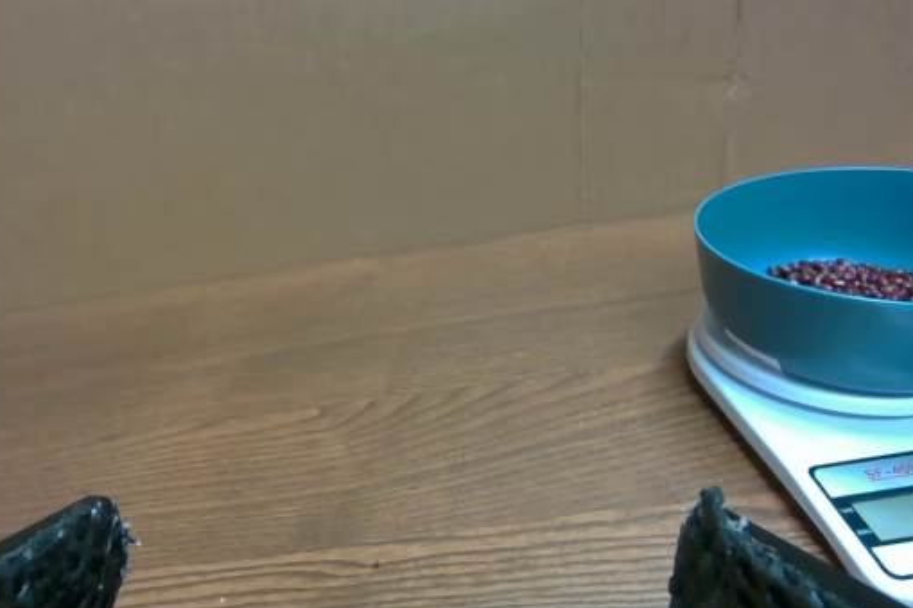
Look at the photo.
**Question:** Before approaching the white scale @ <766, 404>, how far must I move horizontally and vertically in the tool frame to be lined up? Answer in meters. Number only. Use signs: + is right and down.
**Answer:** (0.189, 0.101)

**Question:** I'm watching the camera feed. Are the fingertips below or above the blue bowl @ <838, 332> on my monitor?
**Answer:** Below

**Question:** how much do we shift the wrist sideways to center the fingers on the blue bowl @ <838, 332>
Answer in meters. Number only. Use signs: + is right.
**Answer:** 0.191

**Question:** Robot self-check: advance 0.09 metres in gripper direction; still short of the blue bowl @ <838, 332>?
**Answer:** Yes

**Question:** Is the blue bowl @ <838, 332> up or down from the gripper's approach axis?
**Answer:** down

